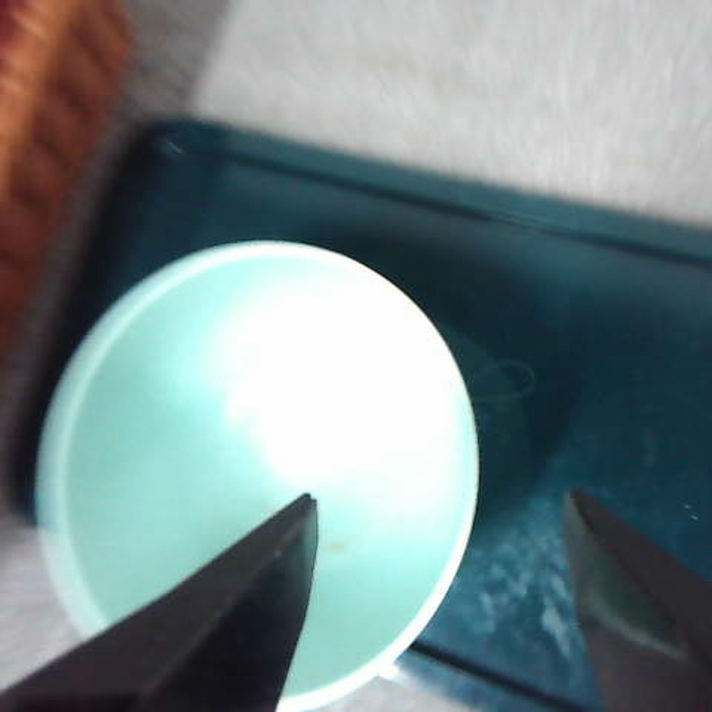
(1) what's the side-to-side gap from the fingers to the mint-green bowl at column 251, row 462
In centimetres, please.
Solution: 6.5 cm left.
(2) For alignment with the flat black rectangular tray at column 665, row 386, is a left correction of the hand required?
Solution: No.
(3) How far does the hand have to reach forward to get level with the mint-green bowl at column 251, row 462, in centimetres?
Solution: About 9.7 cm.
(4) how far do I still have to push forward to be even with the flat black rectangular tray at column 665, row 386
In centimetres, please.
Solution: About 8.9 cm.
